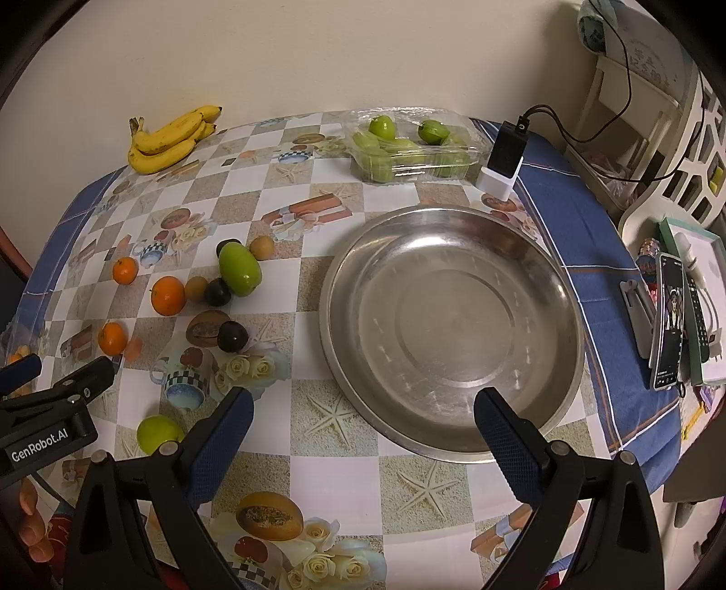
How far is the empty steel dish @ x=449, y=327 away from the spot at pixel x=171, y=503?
23.3 centimeters

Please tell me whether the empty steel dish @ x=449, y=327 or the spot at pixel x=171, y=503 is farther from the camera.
The empty steel dish @ x=449, y=327

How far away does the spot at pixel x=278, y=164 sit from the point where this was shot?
35.7 centimeters

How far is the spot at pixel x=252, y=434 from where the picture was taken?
19.6 centimeters

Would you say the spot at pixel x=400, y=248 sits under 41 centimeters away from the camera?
Yes

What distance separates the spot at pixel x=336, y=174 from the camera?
34.1 centimeters

